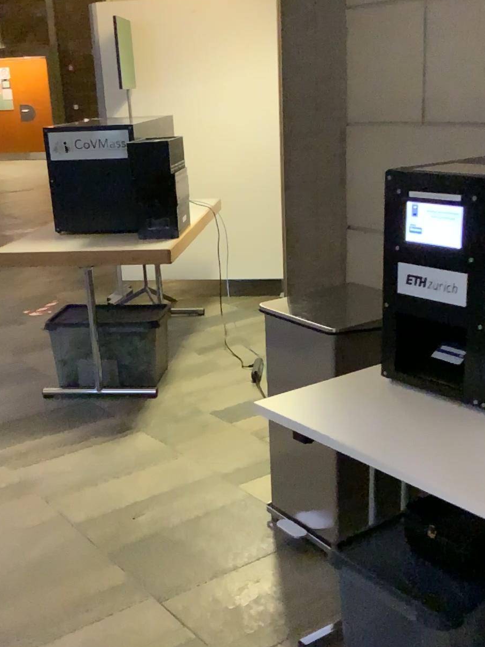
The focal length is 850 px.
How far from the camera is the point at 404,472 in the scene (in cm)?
165

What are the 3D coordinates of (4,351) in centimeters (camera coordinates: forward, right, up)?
(480, -135, -16)

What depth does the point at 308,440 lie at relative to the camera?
6.43 feet

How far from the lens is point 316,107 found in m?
3.26

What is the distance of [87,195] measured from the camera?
4.21 metres

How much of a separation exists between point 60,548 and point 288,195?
1.61 m

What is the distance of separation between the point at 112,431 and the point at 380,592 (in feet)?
6.52

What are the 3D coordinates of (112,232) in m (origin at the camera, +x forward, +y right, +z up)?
(4.07, -0.62, 0.44)

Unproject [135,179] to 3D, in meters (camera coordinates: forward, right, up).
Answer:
(4.10, -0.51, 0.69)

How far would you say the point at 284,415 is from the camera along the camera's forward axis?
1.93m

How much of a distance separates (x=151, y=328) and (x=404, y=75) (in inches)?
80.0

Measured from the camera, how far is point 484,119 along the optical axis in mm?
2743

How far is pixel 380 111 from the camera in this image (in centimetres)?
311

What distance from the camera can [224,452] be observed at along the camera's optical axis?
346cm

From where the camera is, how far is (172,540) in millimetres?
2797

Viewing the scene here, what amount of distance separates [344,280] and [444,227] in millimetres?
1538
